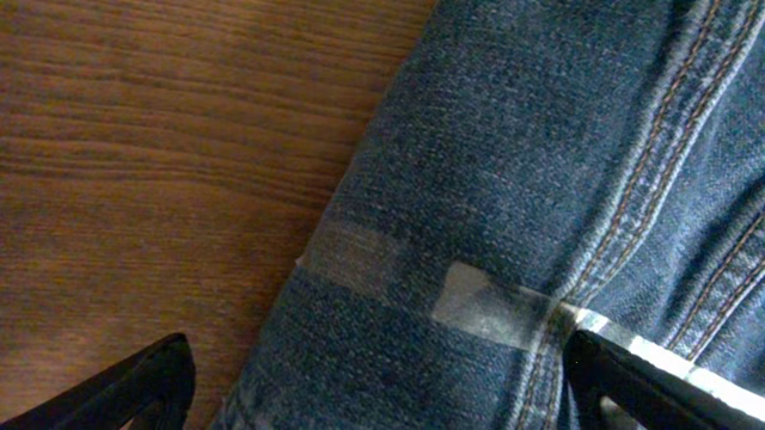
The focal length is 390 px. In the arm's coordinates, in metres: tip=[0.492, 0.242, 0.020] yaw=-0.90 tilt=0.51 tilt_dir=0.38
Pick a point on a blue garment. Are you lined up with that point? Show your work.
Blue garment: at (554, 184)
Going straight down, the gripper lands at: (378, 351)
Gap right in the picture ~ 0.047 m
Gap up in the picture ~ 0.043 m
Picture right, in the arm's axes = (cos(yaw), sin(yaw)) = (cos(-0.90), sin(-0.90)) = (0.622, -0.783)
Picture up, in the arm's axes = (-sin(yaw), cos(yaw)) = (0.783, 0.622)
Move = gap right * picture right + gap up * picture up = 0.047 * (0.622, -0.783) + 0.043 * (0.783, 0.622) = (0.063, -0.010) m
Goal = tip + move = (0.492, 0.242) + (0.063, -0.010) = (0.555, 0.232) m
Distance to move = sqrt(0.063**2 + (-0.010)**2) = 0.064 m
Lined up (within 0.02 m)? 0.064 >= 0.02, so no
